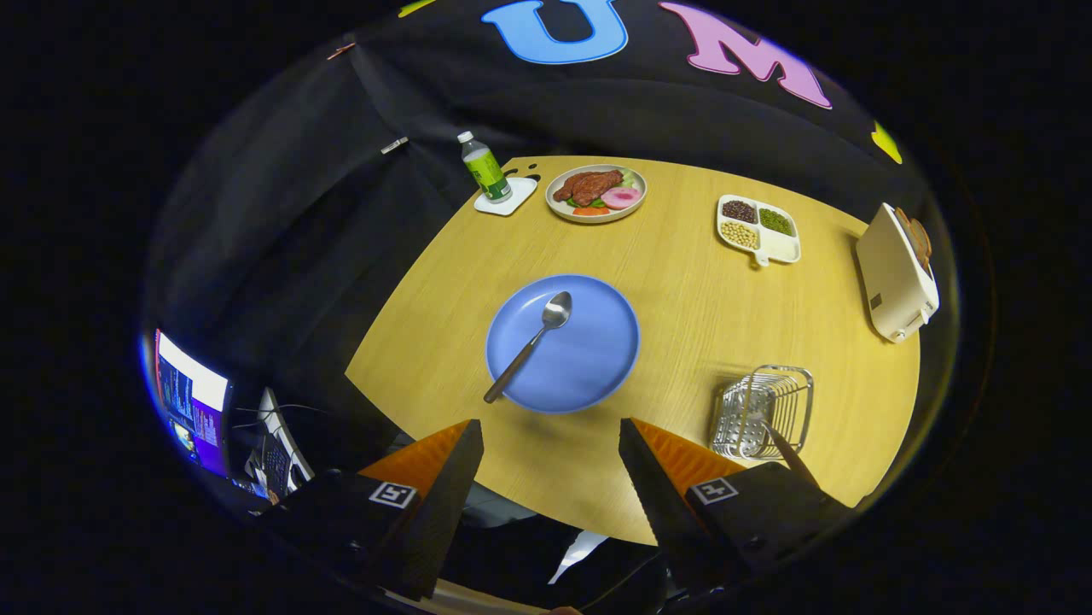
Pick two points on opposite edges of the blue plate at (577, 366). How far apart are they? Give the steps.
Real size ~ 20.2 cm
Opposite edges: (485, 344), (639, 344)
Size in pixels = 639 - 485 = 154 px
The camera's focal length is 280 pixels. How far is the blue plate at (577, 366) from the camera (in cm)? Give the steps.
Depth = focal length * real size / size in pixels = 280 * 20.2 / 154 = 36.7 cm
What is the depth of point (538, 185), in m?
0.587
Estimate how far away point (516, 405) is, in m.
0.344
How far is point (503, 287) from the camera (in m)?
0.449
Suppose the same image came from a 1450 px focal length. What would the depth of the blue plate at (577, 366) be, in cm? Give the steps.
Depth = focal length * real size / size in pixels = 1450 * 20.2 / 154 = 190.2 cm
